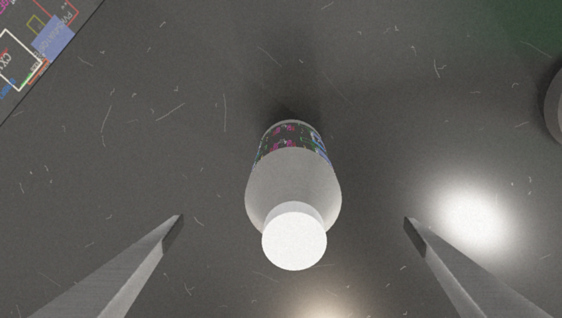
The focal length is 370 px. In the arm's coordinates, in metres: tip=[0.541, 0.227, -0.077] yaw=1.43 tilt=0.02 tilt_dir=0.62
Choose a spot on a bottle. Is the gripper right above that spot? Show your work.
Bottle: pixel (292, 195)
Spot straight below the gripper: (292, 213)
Error right in the image ≈ 0.000 m
Error up in the image ≈ 0.007 m
Image right, in the arm's axes = (cos(yaw), sin(yaw)) = (cos(1.43), sin(1.43)) = (0.140, 0.990)
Image up, in the arm's axes = (-sin(yaw), cos(yaw)) = (-0.990, 0.140)
Move = error right × image right + error up × image up = 0.000 × (0.140, 0.990) + 0.007 × (-0.990, 0.140) = (-0.007, 0.001) m
New position = tip + move = (0.541, 0.227) + (-0.007, 0.001) = (0.534, 0.228) m
Distance to move = √((-0.007)² + 0.001²) = 0.007 m
Lined up (within 0.02 m)? 0.007 < 0.02, so yes
